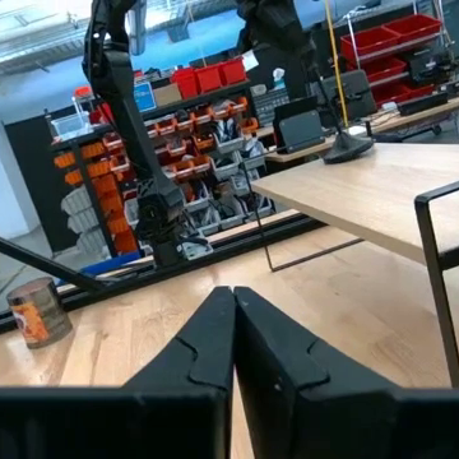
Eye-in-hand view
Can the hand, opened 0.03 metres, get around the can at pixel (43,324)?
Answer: no
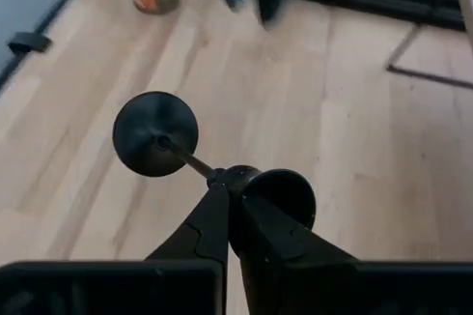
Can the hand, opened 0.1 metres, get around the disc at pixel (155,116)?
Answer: yes
